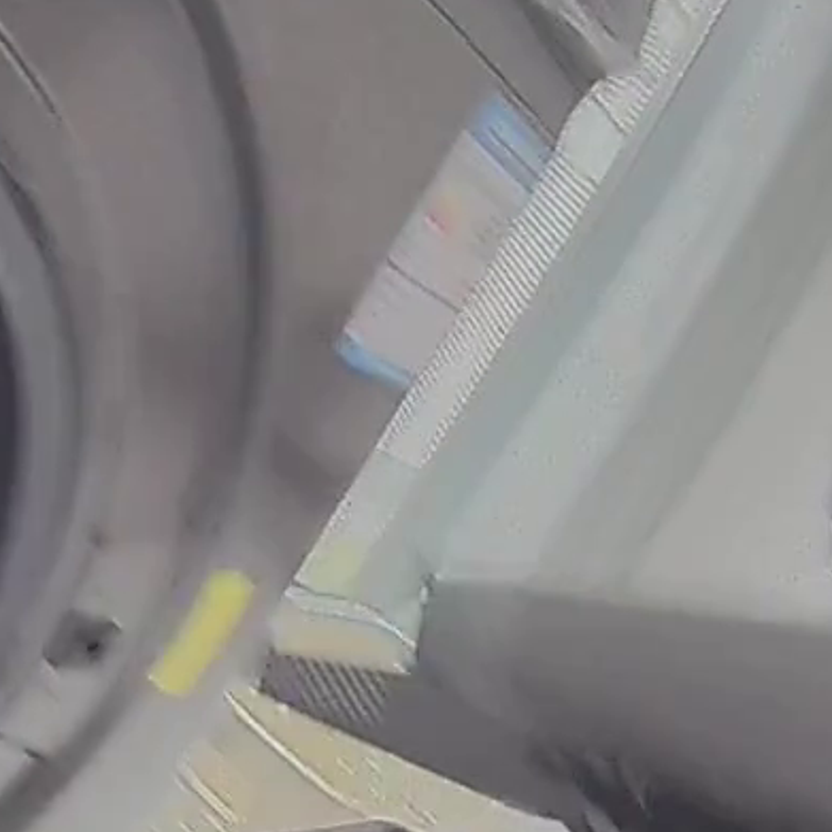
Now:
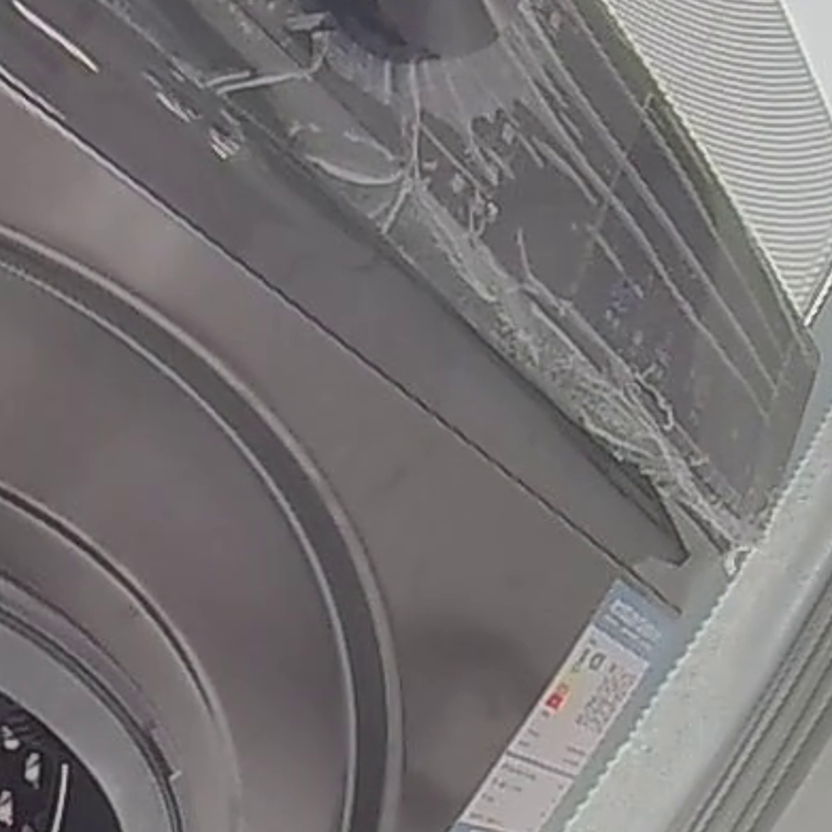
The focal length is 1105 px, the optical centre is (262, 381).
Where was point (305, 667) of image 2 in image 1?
[184, 136]
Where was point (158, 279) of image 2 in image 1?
out of view
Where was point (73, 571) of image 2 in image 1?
out of view
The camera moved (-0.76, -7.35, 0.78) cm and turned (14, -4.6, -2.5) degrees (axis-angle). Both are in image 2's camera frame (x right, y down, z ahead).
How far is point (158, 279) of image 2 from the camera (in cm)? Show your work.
Match in image 1: out of view, so can't triangulate
Estimated depth: about 23.0 cm
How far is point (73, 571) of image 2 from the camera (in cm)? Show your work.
Match in image 1: out of view, so can't triangulate
Estimated depth: about 25.5 cm
